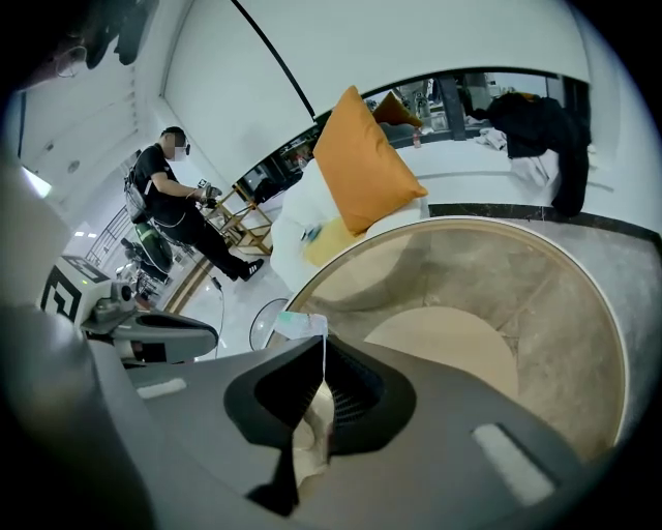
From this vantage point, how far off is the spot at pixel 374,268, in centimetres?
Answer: Maybe 35.0 centimetres.
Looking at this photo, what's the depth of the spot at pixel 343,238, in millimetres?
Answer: It's 769 millimetres away.
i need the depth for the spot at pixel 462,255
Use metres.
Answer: Estimated at 0.277 metres.
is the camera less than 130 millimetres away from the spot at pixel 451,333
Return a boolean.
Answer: false
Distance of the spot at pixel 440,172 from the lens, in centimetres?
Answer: It's about 64.7 centimetres away.
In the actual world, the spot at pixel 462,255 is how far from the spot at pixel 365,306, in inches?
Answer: Close to 10.3 inches.
